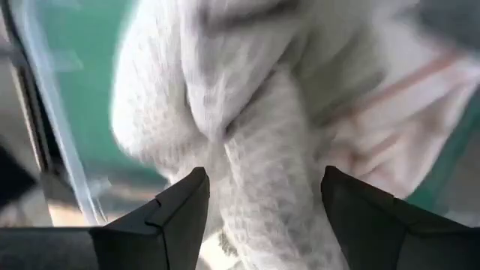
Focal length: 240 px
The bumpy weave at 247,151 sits 15 mm from the gripper's fingertips.
